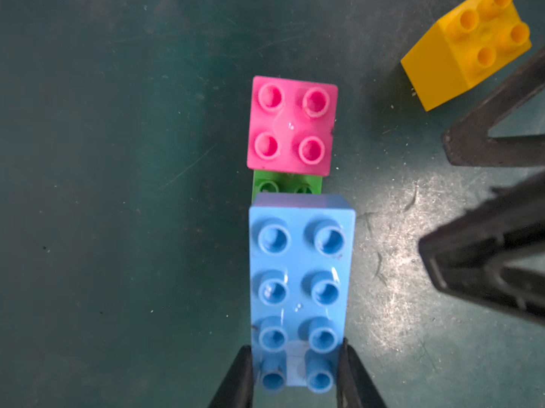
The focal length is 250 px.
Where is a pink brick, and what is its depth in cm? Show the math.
Pixel: (292, 106)
Endpoints: (250, 122), (332, 130)
Size in the image = √((332 - 250)² + (130 - 122)²) = 82 px
Actual size ≈ 3.0 cm
Depth = focal length × actual size / size in the image = 250 × 3.0 / 82 = 9.1 cm
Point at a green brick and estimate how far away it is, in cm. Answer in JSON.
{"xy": [269, 181], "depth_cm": 10.7}
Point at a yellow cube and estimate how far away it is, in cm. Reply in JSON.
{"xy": [478, 37], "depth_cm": 11.1}
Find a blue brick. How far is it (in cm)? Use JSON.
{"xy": [300, 227], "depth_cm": 7.8}
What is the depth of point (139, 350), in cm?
15.9
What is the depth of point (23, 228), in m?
0.149
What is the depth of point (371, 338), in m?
0.163
